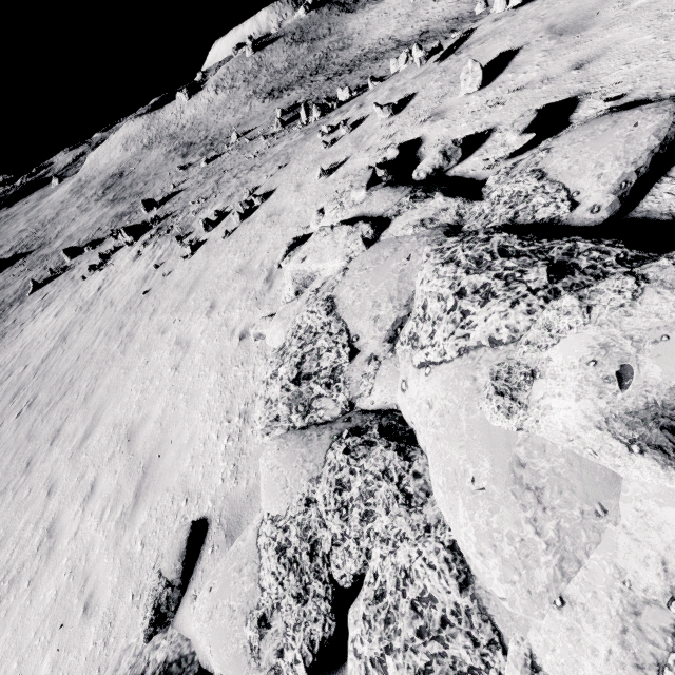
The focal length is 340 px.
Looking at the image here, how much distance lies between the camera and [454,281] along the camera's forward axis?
2.81 m

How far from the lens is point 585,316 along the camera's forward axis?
6.21ft

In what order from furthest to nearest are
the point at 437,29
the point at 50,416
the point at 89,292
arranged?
the point at 437,29 > the point at 89,292 > the point at 50,416

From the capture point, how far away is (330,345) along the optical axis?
3562mm

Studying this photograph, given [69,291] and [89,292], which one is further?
[69,291]

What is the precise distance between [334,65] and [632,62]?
7074 centimetres

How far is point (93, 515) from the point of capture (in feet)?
19.0

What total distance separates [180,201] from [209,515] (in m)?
32.0

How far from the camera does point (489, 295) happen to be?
2.52 metres

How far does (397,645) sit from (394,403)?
163cm

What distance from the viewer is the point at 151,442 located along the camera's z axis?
5.89m

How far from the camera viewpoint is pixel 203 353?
21.4 ft

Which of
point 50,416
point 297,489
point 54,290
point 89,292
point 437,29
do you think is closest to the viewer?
point 297,489

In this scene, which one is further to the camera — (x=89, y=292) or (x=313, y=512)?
(x=89, y=292)

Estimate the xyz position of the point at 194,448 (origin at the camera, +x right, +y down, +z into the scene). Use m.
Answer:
(-2.07, 1.61, 4.90)

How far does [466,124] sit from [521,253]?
3730 millimetres

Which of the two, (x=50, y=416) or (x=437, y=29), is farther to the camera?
(x=437, y=29)

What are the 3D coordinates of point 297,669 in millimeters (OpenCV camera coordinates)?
(-264, 2217, 2256)

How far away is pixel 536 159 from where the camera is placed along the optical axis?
126 inches

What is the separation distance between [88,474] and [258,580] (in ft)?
19.9

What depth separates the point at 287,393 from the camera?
11.9 ft

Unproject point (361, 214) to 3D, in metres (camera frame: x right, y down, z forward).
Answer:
(0.35, -1.79, 4.92)

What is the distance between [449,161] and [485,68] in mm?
2993
